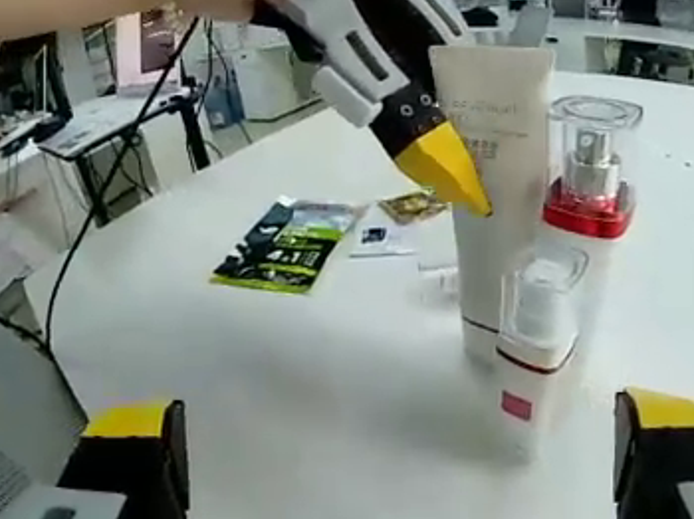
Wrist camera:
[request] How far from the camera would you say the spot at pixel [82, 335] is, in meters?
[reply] 0.355 m
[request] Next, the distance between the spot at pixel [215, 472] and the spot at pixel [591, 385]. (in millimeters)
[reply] 232 mm
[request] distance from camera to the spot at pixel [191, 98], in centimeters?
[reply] 70.2 cm
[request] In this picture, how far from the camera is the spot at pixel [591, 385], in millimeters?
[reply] 215 mm
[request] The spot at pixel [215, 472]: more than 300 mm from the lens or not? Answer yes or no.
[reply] No
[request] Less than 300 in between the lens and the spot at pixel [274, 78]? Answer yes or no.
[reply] Yes
